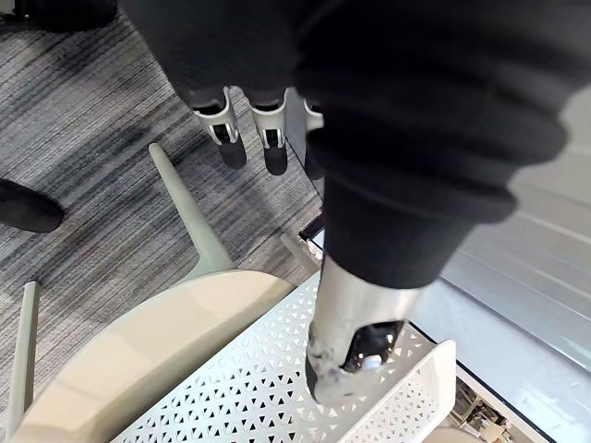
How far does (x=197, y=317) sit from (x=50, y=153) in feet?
1.545

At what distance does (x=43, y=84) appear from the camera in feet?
1.460

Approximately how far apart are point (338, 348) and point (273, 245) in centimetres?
72.6

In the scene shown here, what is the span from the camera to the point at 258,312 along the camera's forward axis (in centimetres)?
27.9

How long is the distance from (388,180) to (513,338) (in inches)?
21.07

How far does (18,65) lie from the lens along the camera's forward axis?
420 mm

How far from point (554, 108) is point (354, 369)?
8.0 cm

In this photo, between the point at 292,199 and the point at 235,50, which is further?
the point at 292,199

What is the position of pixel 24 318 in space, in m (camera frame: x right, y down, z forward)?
(-0.469, 0.150, 0.464)

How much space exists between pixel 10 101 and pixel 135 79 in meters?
0.188

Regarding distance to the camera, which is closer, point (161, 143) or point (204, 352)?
point (204, 352)

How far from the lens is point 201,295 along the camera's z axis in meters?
0.242

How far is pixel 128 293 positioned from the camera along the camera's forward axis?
2.135 feet

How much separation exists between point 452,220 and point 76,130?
2.089ft

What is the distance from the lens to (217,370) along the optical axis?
0.253m

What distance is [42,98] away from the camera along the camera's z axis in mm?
451

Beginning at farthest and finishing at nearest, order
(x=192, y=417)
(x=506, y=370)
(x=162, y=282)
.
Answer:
(x=162, y=282) → (x=506, y=370) → (x=192, y=417)

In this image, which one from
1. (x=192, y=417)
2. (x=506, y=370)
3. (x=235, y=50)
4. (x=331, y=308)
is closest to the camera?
(x=235, y=50)

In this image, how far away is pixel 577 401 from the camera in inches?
14.49

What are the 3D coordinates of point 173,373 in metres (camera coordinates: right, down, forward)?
(-0.118, 0.131, 0.254)

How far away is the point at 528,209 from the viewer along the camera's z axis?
0.231 metres

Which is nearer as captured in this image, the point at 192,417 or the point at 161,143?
the point at 192,417

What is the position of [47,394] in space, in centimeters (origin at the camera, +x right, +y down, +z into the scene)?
(-19.1, 12.4, 20.6)
